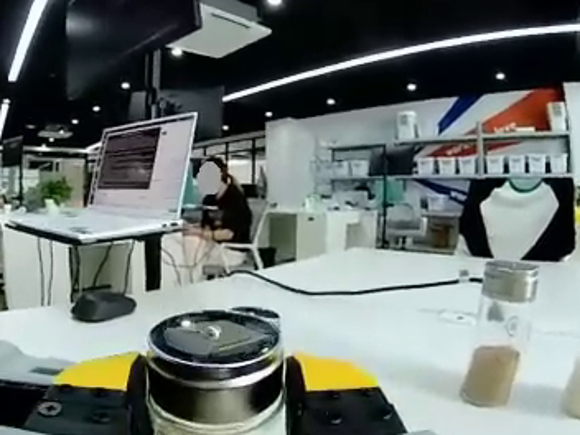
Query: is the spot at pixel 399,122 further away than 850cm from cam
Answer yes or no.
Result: no
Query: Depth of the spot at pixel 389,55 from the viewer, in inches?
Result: 139.4in
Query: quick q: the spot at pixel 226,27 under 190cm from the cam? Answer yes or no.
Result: no
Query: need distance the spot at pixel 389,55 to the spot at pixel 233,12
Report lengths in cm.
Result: 185.7cm
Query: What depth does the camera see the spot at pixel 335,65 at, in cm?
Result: 389.1cm
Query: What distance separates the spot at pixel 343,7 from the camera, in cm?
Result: 317.3cm
